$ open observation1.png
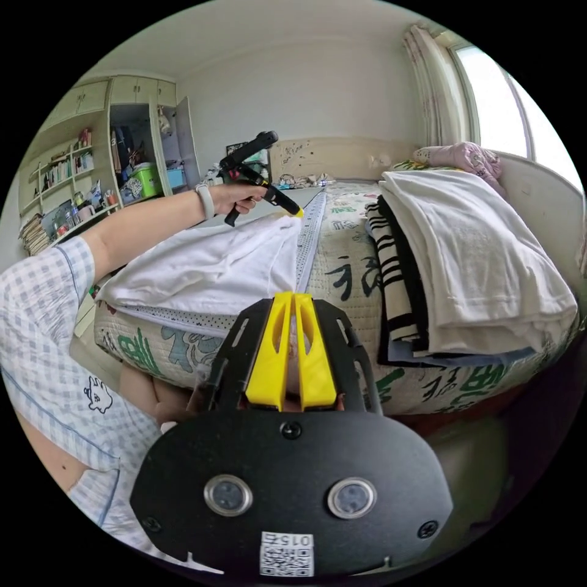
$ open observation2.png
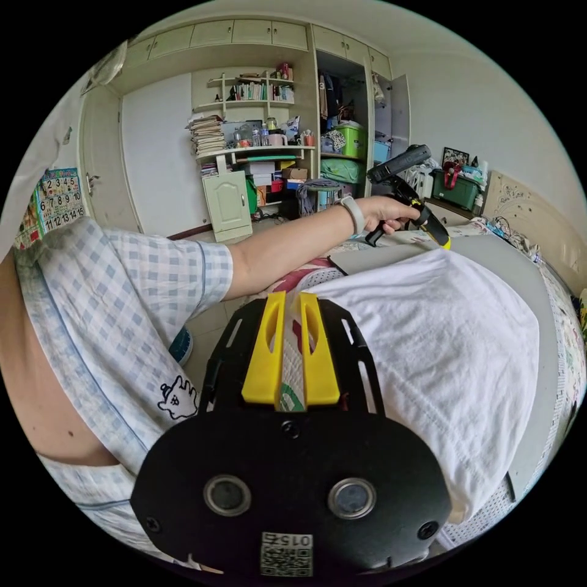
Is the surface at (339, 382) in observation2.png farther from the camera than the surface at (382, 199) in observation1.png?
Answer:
no
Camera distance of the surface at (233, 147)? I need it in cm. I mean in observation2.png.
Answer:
approx. 144.5 cm
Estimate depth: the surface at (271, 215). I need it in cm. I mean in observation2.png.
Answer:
approx. 254.0 cm
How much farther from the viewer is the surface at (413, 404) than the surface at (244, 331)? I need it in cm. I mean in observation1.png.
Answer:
approx. 12.6 cm
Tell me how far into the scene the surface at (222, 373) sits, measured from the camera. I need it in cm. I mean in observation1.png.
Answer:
approx. 6.7 cm
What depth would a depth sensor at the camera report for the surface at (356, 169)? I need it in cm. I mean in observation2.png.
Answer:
approx. 192.7 cm
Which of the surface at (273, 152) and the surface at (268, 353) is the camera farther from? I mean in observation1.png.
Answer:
the surface at (273, 152)
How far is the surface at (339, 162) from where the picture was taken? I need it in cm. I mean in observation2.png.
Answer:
approx. 184.6 cm
